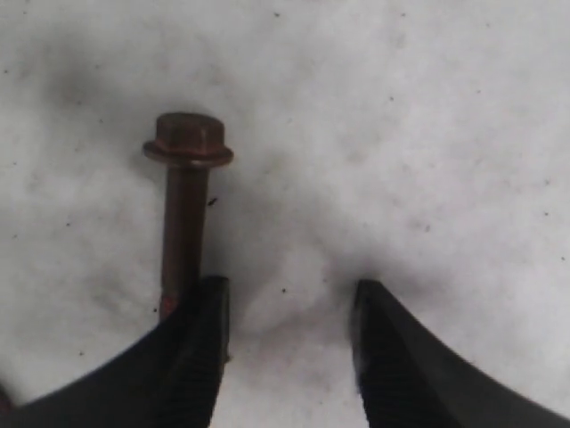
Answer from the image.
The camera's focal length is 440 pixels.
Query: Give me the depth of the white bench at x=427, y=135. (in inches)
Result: The depth is 4.4 inches.
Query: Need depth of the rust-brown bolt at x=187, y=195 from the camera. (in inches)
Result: Looks like 4.2 inches.
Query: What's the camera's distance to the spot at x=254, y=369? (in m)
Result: It's roughly 0.130 metres from the lens.
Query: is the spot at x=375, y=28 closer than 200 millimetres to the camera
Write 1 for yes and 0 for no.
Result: 1
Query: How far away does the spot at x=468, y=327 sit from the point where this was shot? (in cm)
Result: It's 12.4 centimetres away.
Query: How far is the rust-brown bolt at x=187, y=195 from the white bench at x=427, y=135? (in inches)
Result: 2.4 inches or so.
